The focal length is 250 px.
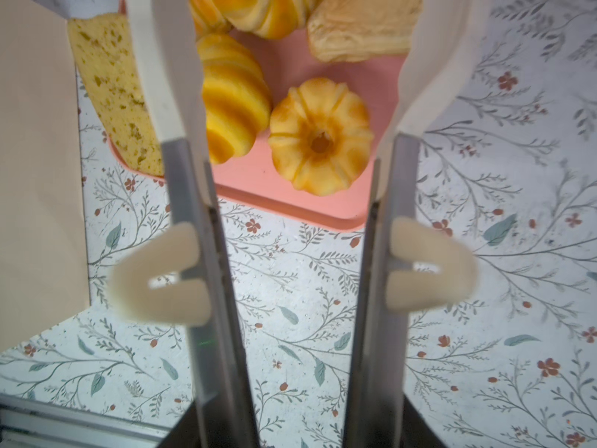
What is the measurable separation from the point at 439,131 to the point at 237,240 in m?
0.21

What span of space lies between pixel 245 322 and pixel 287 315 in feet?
0.15

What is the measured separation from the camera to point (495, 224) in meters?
0.22

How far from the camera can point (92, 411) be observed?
1.035ft

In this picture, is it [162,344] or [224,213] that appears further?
[162,344]

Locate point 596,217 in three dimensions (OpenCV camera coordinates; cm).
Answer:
(25.8, -0.5, 21.2)

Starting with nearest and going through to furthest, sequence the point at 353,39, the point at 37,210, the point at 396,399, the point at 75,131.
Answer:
the point at 396,399
the point at 353,39
the point at 37,210
the point at 75,131

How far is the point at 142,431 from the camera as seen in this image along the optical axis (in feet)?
1.02

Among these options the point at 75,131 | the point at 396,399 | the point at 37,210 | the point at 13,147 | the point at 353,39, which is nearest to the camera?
the point at 396,399

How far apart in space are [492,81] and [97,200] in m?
0.39

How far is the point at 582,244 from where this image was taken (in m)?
0.22

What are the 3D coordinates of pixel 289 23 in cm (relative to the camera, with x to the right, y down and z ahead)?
(-0.6, -13.6, 17.7)

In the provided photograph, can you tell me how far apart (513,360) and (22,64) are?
506 mm

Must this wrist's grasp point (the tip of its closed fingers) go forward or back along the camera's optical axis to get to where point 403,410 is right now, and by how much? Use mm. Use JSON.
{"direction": "back", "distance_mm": 32}

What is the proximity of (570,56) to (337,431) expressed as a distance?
15.40 inches

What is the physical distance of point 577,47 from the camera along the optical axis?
0.637 ft

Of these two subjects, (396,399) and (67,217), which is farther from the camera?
(67,217)

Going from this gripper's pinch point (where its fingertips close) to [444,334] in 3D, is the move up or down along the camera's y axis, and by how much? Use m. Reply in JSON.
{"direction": "down", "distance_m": 0.053}

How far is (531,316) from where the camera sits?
232 mm

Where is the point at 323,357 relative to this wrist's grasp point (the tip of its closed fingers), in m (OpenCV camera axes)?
(0.026, 0.082, 0.170)

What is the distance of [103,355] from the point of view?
0.985ft

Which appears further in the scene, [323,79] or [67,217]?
[67,217]

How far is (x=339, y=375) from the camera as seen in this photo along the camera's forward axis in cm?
26.6

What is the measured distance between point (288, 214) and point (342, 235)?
0.06 metres

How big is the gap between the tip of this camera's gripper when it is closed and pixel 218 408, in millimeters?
42

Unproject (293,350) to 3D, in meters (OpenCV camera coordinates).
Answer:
(-0.005, 0.125, 0.268)

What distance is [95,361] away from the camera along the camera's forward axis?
0.995ft
